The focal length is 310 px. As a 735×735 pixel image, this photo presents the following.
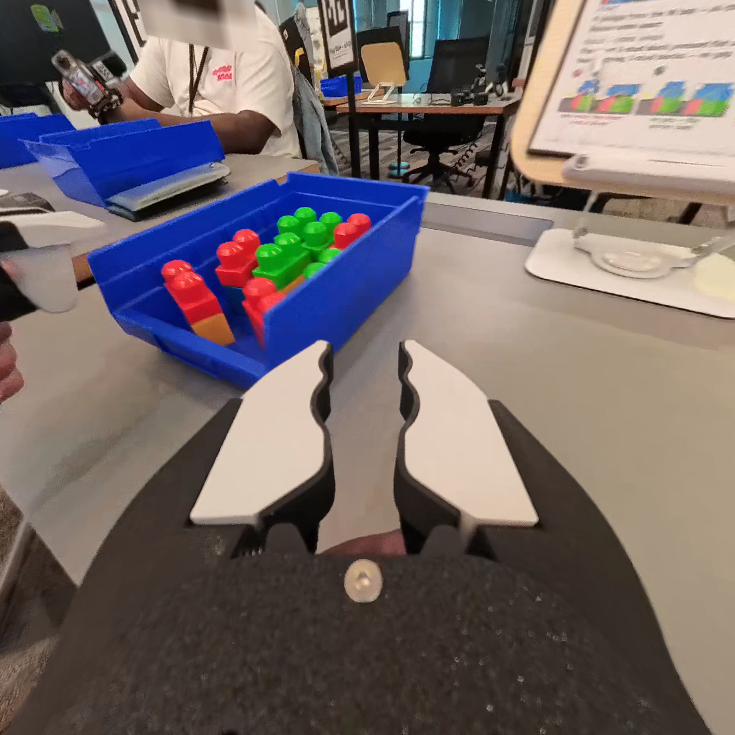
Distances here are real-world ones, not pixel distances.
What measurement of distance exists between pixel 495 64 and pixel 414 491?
5424mm

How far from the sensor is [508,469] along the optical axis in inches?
2.83

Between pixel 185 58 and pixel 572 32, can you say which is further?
pixel 185 58

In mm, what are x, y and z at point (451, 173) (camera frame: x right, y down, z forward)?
(795, -1836, 2919)

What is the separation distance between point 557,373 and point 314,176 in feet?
1.259

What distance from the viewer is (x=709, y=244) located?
1.209 ft

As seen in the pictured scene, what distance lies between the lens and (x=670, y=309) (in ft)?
1.122

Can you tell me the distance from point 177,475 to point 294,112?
4.797ft

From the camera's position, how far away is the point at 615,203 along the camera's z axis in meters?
2.393

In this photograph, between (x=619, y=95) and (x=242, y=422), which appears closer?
(x=242, y=422)

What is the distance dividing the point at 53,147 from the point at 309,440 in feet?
2.642

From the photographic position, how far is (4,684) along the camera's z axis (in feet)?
2.102

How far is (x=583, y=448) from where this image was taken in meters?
0.231

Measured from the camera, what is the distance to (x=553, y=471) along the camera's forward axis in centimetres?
7.2

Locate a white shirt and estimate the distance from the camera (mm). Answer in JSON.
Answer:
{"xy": [222, 91], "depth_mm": 959}

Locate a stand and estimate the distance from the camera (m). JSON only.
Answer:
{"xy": [636, 87], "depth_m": 0.274}

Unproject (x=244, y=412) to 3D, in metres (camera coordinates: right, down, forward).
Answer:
(-0.035, 0.013, 0.088)

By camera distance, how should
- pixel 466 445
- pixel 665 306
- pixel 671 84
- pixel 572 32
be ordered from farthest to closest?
1. pixel 665 306
2. pixel 572 32
3. pixel 671 84
4. pixel 466 445

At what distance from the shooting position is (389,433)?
0.814ft

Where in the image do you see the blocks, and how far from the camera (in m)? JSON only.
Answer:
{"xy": [286, 258], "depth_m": 0.331}
